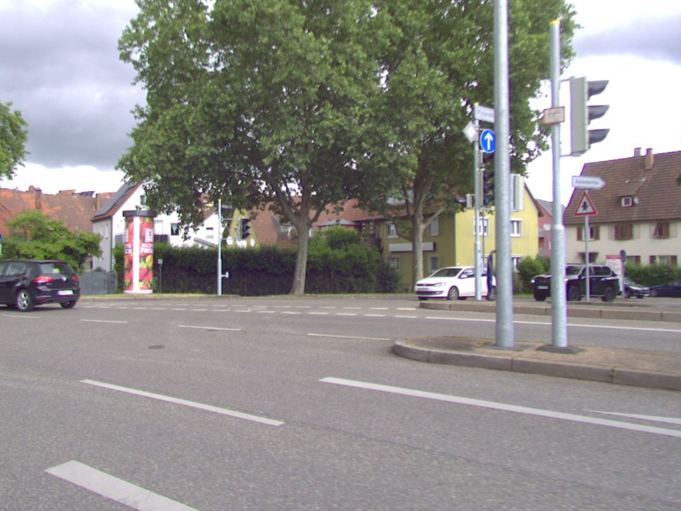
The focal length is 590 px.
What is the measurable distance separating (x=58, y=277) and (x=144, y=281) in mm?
11855

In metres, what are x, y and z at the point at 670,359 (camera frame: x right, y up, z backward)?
(3.52, -1.09, -7.09)

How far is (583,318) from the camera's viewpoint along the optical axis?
12.4 meters

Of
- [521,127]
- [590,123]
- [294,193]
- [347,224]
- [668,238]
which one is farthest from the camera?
[668,238]

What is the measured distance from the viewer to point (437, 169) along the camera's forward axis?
108 feet

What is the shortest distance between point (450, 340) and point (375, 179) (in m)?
24.6

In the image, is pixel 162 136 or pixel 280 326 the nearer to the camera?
pixel 280 326

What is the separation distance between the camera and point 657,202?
57446mm

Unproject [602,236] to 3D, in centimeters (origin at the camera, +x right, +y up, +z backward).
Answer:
(2427, 177, -6032)

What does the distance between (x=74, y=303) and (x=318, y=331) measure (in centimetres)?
819

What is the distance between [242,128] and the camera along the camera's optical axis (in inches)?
1112

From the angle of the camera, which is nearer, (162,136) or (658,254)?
(162,136)

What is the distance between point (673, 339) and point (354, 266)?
30.9m

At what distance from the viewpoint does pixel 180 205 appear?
93.8 feet

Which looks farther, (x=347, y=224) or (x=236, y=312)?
(x=347, y=224)

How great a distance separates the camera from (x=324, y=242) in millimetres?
46275

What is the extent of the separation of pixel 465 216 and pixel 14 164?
32.5m

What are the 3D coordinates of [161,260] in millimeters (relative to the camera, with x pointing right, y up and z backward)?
(-11962, -358, -37727)

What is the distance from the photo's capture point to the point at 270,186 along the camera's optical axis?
124 ft

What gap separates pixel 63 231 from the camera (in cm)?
3103

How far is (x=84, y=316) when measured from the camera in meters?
13.6

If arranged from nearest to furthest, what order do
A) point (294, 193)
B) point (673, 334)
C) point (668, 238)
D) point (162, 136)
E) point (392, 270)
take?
point (673, 334) → point (162, 136) → point (294, 193) → point (392, 270) → point (668, 238)

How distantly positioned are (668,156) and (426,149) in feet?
131
